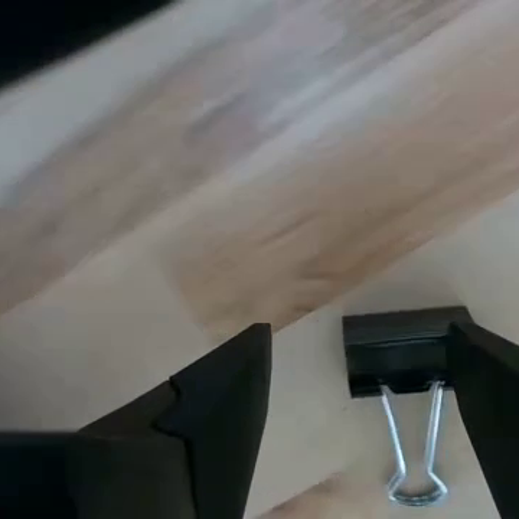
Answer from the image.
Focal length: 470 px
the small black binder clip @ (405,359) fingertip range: 10 mm
